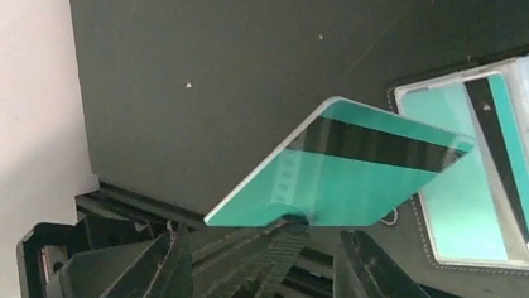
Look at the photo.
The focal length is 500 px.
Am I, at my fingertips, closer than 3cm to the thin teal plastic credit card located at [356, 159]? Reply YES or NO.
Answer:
NO
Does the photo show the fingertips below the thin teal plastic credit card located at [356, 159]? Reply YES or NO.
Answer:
YES
